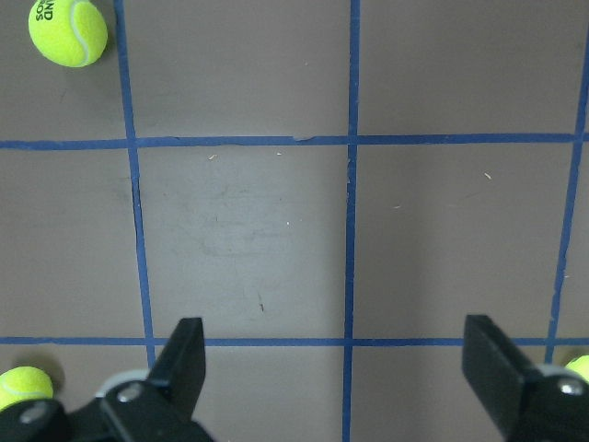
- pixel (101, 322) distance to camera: 20.1 inches.
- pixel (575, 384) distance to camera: 3.9 inches.
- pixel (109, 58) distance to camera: 17.4 inches.
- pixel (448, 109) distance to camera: 17.6 inches.
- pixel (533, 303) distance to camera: 19.5 inches.
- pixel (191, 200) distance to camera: 18.7 inches.
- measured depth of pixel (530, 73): 17.2 inches.
